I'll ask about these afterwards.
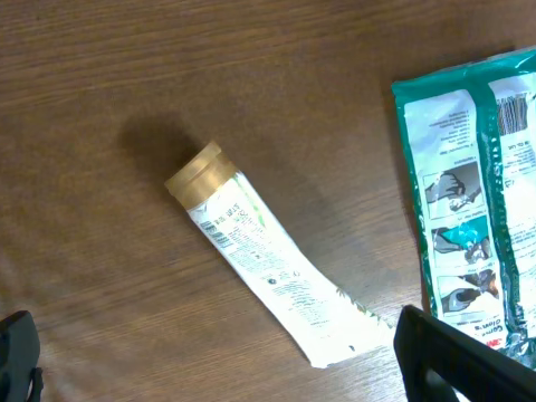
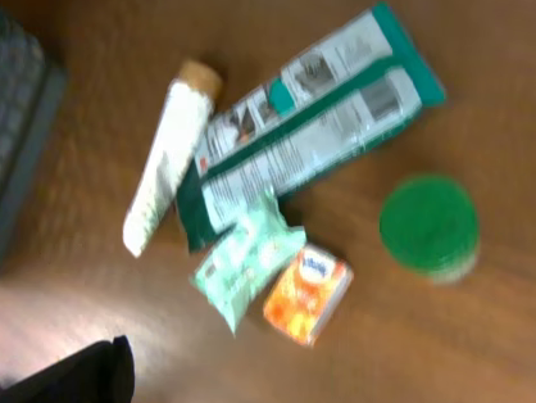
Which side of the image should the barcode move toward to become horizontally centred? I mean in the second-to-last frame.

Left.

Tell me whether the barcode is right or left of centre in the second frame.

Right.

